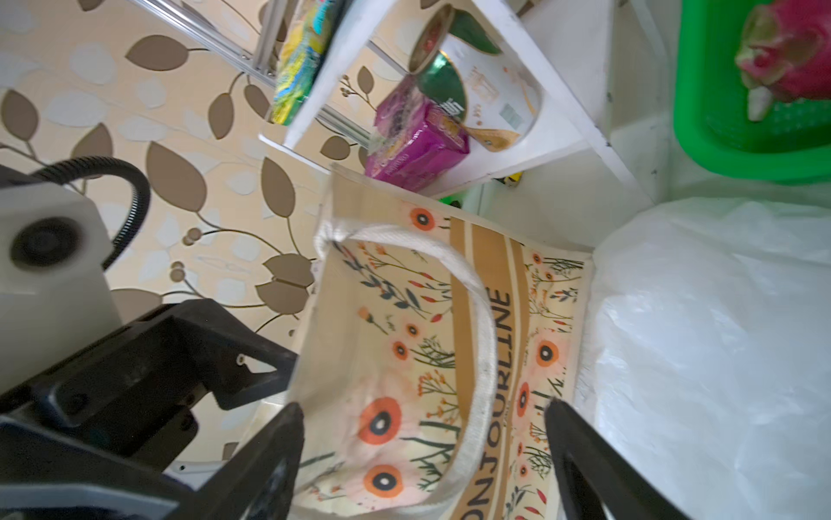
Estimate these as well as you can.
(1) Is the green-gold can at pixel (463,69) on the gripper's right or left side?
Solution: right
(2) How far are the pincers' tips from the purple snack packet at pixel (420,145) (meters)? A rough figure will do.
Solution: about 0.28 m
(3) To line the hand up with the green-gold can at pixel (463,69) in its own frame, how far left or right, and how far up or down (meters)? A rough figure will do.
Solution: right: 0.03 m; up: 0.10 m
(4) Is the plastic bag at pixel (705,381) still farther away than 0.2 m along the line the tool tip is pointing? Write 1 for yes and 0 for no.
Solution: 0
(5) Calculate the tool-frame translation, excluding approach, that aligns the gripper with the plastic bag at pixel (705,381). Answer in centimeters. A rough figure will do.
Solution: right: 22 cm; down: 10 cm
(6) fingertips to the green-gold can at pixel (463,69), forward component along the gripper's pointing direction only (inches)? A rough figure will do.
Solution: about 8 in
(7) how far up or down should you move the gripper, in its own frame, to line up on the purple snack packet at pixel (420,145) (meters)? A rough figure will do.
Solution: up: 0.04 m
